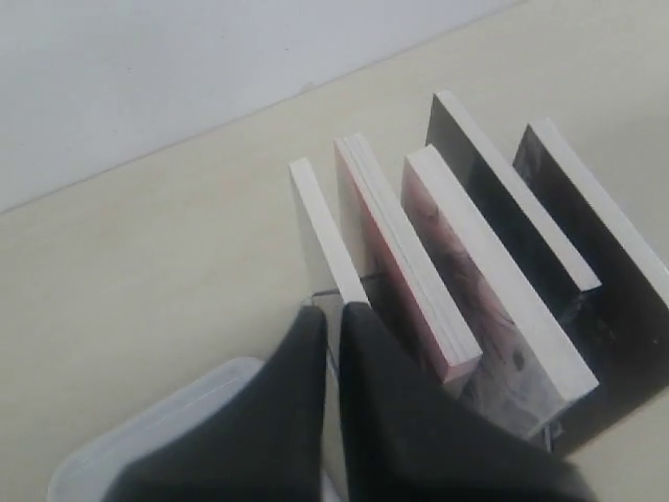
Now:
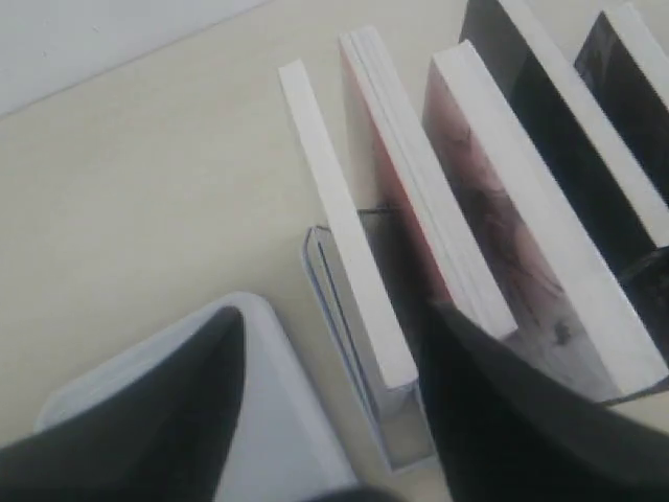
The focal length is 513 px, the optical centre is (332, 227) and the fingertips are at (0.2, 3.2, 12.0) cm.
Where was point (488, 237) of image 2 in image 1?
[458, 290]
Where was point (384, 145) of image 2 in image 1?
[373, 219]
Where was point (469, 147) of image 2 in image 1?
[438, 221]
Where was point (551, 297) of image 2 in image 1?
[507, 331]
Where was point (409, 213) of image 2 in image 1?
[395, 269]
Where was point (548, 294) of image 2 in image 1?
[505, 329]
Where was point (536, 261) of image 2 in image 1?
[494, 305]
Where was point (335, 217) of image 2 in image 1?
[338, 273]
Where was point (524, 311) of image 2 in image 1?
[490, 348]
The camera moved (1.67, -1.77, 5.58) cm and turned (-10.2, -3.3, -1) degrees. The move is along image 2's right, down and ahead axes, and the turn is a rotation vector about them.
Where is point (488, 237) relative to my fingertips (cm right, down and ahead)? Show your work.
In image 1: (458, 290)
Lens distortion: small
With the camera's turn undone = (458, 290) rotated by (10.2, 3.3, 1) degrees = (489, 201)
Shift in y = 201 - 237 = -36 px
Pixels from centre = 201 - 227 = -26 px
Depth = (focal length * move down - pixels from centre * move ahead) / shift = (513 * (-1.77) - (-26) * 5.58) / (-36) = (-908.01 - (-145.08)) / (-36) = -762.93 / (-36) = 21.2 cm
Right of the camera = (x - centre x) * depth / focal length = (488 - 332) * 21.2 / 513 = 6.4 cm
Down from the camera = (y - centre y) * depth / focal length = (237 - 227) * 21.2 / 513 = 0.4 cm
Offset = (right, down, depth) - fingertips = (6.4, 0.4, 21.2) - (0.2, 3.2, 12.0) = (6.2, -2.8, 9.2) cm
Between the fingers? no
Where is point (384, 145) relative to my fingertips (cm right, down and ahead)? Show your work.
In image 1: (373, 219)
Lens distortion: small
With the camera's turn undone = (373, 219) rotated by (10.2, 3.3, 1) degrees = (405, 127)
Shift in x = 405 - 384 = 21 px
Pixels from centre = 405 - 332 = 73 px
Depth = (focal length * move right - pixels from centre * move ahead) / shift = (513 * 1.67 - 73 * 5.58) / 21 = (856.71 - 407.34) / 21 = 449.37 / 21 = 21.4 cm
Right of the camera = (x - centre x) * depth / focal length = (384 - 332) * 21.4 / 513 = 2.2 cm
Down from the camera = (y - centre y) * depth / focal length = (145 - 227) * 21.4 / 513 = -3.4 cm
Offset = (right, down, depth) - fingertips = (2.2, -3.4, 21.4) - (0.2, 3.2, 12.0) = (2.0, -6.6, 9.4) cm
Between the fingers? no
